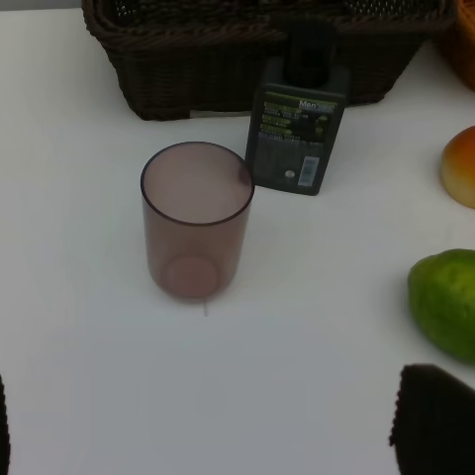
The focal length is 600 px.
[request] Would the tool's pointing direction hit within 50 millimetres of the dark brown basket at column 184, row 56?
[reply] Yes.
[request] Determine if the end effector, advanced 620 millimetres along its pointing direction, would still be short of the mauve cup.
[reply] No.
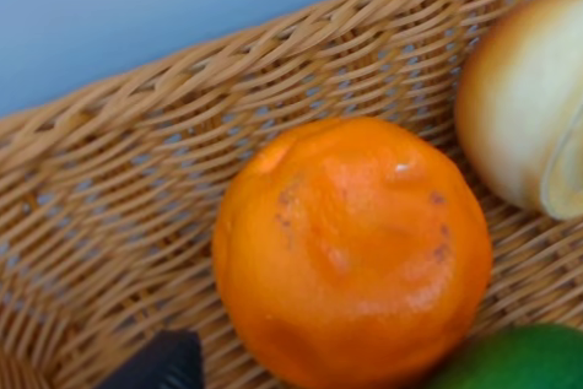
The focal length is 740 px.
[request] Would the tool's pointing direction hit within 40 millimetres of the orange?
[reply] Yes.
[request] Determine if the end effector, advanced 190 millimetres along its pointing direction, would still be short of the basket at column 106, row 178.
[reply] No.
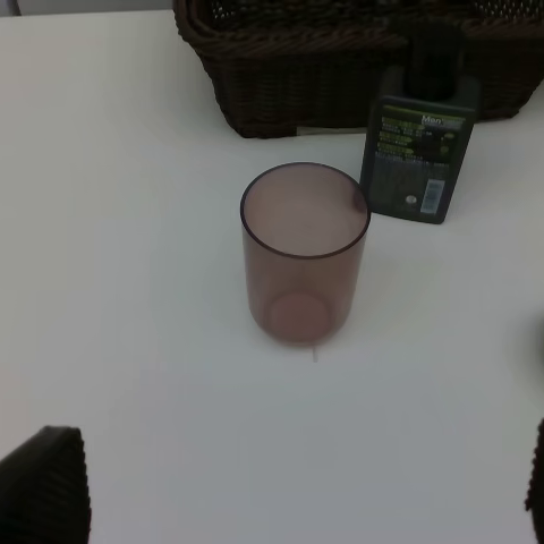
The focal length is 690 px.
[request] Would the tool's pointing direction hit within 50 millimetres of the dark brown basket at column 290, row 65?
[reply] Yes.
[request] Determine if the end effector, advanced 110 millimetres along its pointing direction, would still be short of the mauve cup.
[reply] Yes.
